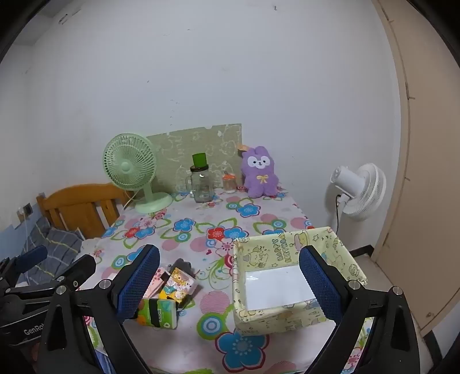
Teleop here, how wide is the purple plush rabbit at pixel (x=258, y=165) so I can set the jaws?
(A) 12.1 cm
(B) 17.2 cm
(A)
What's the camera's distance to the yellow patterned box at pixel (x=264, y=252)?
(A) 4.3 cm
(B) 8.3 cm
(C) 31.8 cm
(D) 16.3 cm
(C)
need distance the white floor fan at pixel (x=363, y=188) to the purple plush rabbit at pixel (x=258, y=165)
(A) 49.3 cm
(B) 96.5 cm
(A)
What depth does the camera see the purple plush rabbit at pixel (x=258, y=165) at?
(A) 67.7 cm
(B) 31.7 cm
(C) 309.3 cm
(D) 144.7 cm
(A)
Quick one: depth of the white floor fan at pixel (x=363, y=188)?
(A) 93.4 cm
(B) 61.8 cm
(B)
